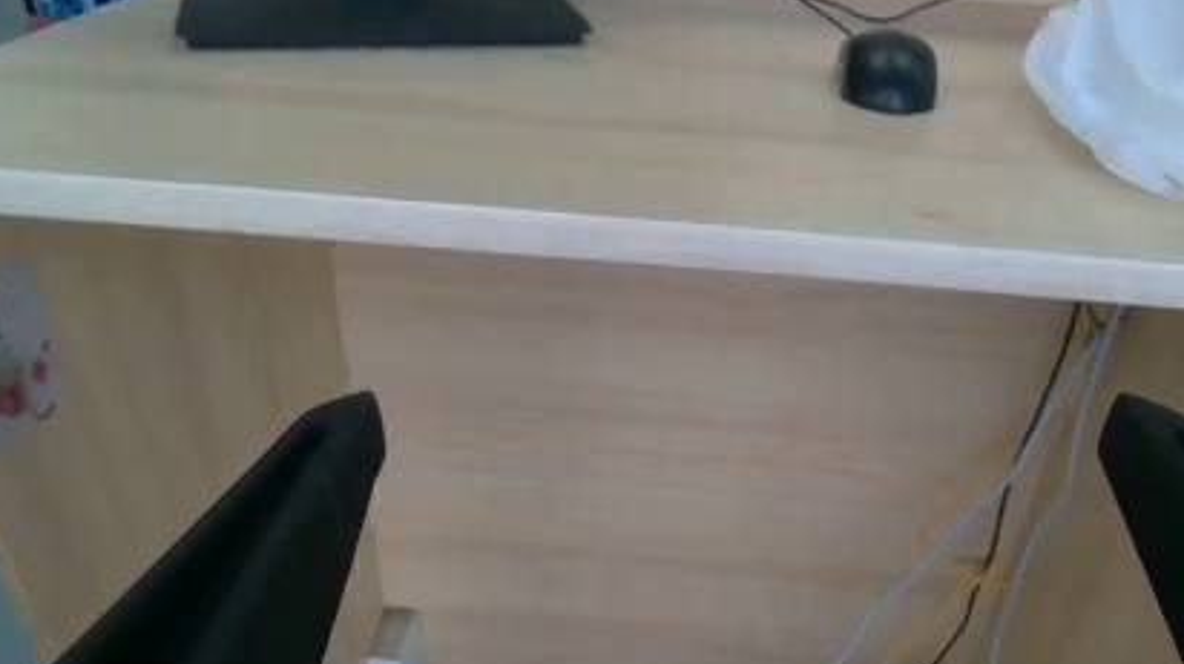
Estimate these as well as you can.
Is the width of the mouse over 30 millimeters?
=> Yep
hey, quick one: which side does the mouse need to scoot toward to be centred horizontally in the picture?
=> Left
